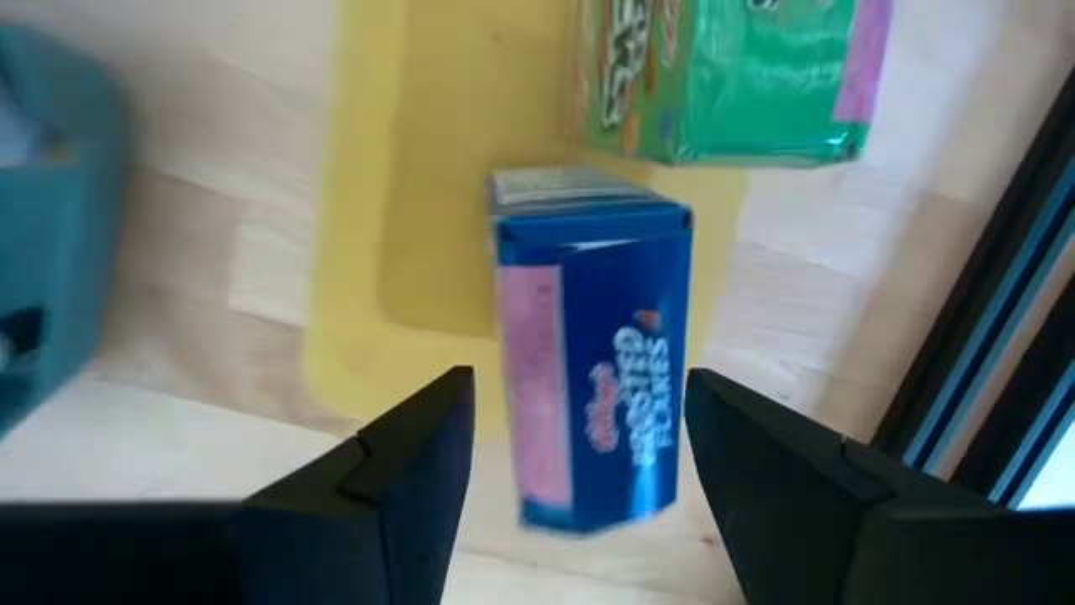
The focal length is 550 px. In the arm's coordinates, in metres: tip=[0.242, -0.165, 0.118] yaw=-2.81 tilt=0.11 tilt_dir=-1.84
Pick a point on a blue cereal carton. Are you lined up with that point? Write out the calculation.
Blue cereal carton: at (598, 352)
Spot straight below the gripper: (588, 392)
Gap right in the picture ≈ 0.002 m
Gap up in the picture ≈ 0.009 m
Picture right, in the arm's axes = (cos(yaw), sin(yaw)) = (cos(-2.81), sin(-2.81)) = (-0.946, -0.326)
Picture up, in the arm's axes = (-sin(yaw), cos(yaw)) = (0.326, -0.946)
Move = gap right * picture right + gap up * picture up = 0.002 * (-0.946, -0.326) + 0.009 * (0.326, -0.946) = (0.001, -0.009) m
Target = tip + move = (0.242, -0.165) + (0.001, -0.009) = (0.243, -0.174) m
Length of the move = sqrt(0.001^2 + (-0.009)^2) = 0.009 m
Lined up (within 0.02 m)? 0.009 < 0.02, so yes
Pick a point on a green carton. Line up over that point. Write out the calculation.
Green carton: at (723, 76)
Spot straight below the gripper: (588, 392)
Gap right in the picture ≈ 0.025 m
Gap up in the picture ≈ 0.060 m
Picture right, in the arm's axes = (cos(yaw), sin(yaw)) = (cos(-2.81), sin(-2.81)) = (-0.946, -0.326)
Picture up, in the arm's axes = (-sin(yaw), cos(yaw)) = (0.326, -0.946)
Move = gap right * picture right + gap up * picture up = 0.025 * (-0.946, -0.326) + 0.060 * (0.326, -0.946) = (-0.004, -0.065) m
Target = tip + move = (0.242, -0.165) + (-0.004, -0.065) = (0.238, -0.230) m
Length of the move = sqrt((-0.004)^2 + (-0.065)^2) = 0.065 m
Already lined up (within 0.02 m)? 0.065 >= 0.02, so no
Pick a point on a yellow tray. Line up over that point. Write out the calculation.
Yellow tray: at (363, 200)
Spot straight below the gripper: (588, 392)
Gap right in the picture ≈ -0.072 m
Gap up in the picture ≈ 0.026 m
Picture right, in the arm's axes = (cos(yaw), sin(yaw)) = (cos(-2.81), sin(-2.81)) = (-0.946, -0.326)
Picture up, in the arm's axes = (-sin(yaw), cos(yaw)) = (0.326, -0.946)
Move = gap right * picture right + gap up * picture up = -0.072 * (-0.946, -0.326) + 0.026 * (0.326, -0.946) = (0.077, -0.001) m
Target = tip + move = (0.242, -0.165) + (0.077, -0.001) = (0.319, -0.166) m
Length of the move = sqrt(0.077^2 + (-0.001)^2) = 0.077 m
Already lined up (within 0.02 m)? 0.077 >= 0.02, so no
